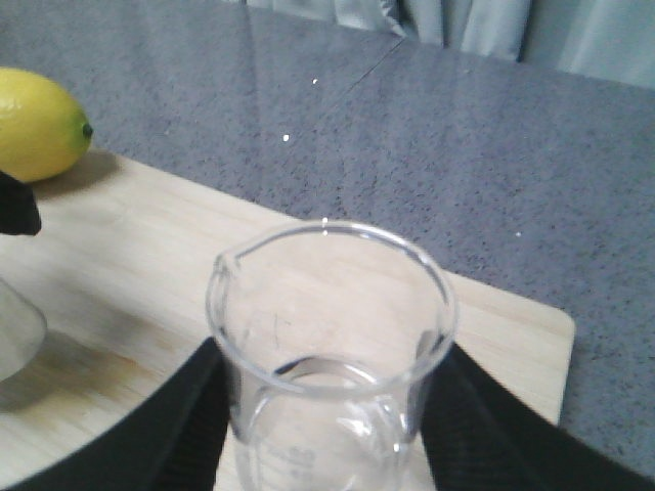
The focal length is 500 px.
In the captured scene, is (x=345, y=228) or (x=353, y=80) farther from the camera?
(x=353, y=80)

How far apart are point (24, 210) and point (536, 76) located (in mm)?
453

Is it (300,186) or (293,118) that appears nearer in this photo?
(300,186)

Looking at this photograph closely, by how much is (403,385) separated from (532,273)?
8.56 inches

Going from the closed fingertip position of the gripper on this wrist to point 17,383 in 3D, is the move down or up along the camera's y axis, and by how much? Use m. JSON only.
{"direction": "down", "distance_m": 0.029}

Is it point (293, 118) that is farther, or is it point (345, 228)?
point (293, 118)

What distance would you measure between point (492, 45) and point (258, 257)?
0.468 metres

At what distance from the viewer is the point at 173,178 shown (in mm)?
313

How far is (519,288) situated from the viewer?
276 mm

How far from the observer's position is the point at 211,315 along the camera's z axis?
0.328 feet

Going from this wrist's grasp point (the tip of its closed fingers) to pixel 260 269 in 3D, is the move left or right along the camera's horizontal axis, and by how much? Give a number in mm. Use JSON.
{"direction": "left", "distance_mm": 17}

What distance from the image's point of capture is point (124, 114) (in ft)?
1.343

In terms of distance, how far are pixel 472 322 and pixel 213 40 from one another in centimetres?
42.7

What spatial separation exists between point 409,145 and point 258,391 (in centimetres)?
31.6

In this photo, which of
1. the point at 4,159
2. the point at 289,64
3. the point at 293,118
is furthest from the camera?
the point at 289,64

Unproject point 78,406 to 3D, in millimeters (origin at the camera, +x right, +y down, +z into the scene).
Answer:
(-101, 68, 201)

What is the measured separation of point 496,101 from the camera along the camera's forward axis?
0.440m

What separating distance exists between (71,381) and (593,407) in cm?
22.4

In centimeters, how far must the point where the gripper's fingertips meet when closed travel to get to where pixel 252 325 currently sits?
2.3

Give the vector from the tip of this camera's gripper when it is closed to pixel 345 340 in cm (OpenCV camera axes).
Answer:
(0.3, -0.3, 2.0)

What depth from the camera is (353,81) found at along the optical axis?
465 mm

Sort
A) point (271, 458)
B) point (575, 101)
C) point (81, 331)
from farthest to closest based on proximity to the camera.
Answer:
1. point (575, 101)
2. point (81, 331)
3. point (271, 458)

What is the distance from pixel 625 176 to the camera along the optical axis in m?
0.361

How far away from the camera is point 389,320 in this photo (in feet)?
0.402

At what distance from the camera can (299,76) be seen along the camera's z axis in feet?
1.543

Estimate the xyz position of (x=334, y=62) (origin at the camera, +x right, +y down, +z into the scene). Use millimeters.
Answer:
(2, -169, 495)

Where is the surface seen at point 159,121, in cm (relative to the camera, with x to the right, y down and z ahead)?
(-13.8, -9.1, 40.3)
